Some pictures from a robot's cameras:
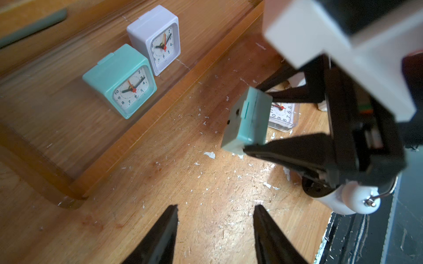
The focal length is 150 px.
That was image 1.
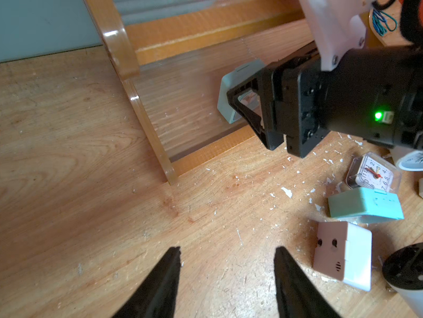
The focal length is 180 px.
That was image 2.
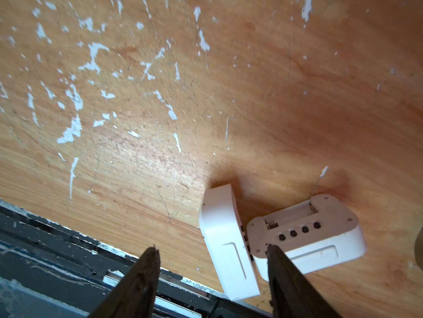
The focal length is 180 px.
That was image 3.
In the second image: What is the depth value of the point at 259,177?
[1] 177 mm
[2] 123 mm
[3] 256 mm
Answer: [3] 256 mm
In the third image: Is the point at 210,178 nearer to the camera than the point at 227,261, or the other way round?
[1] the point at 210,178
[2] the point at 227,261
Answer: [2] the point at 227,261
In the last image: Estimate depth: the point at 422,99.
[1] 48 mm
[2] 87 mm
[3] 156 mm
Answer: [3] 156 mm
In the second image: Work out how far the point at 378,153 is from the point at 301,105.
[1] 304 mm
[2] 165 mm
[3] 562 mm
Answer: [1] 304 mm
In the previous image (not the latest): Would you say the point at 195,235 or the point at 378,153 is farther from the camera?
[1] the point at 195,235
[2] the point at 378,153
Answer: [2] the point at 378,153
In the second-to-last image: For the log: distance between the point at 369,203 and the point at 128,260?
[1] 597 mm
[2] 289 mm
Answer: [2] 289 mm
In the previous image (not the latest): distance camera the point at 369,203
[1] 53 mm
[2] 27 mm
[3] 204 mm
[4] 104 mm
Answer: [3] 204 mm
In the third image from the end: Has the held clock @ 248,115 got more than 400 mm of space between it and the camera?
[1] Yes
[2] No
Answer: [2] No
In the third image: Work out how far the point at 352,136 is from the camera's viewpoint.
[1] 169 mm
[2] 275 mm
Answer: [1] 169 mm
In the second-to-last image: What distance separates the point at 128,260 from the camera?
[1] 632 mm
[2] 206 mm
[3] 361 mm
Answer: [2] 206 mm
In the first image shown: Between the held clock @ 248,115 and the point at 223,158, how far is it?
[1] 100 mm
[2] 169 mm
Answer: [1] 100 mm
